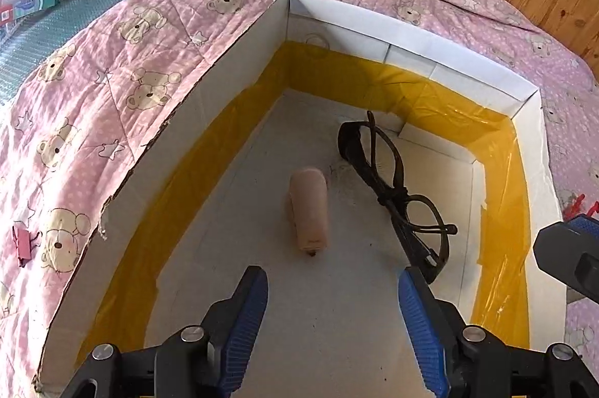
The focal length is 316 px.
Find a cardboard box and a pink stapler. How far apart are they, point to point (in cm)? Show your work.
Cardboard box: at (466, 70), depth ≈ 22.5 cm
Pink stapler: at (308, 212), depth ≈ 22.3 cm
Gap in the image plane ≈ 16.8 cm
Depth gap = 22.5 - 22.3 = 0.2 cm
Distance = sqrt(gap in the image plane^2 + depth gap^2) = sqrt(16.8^2 + 0.2^2) = 16.8 cm
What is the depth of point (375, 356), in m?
0.210
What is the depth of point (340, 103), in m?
0.300
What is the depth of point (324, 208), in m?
0.226
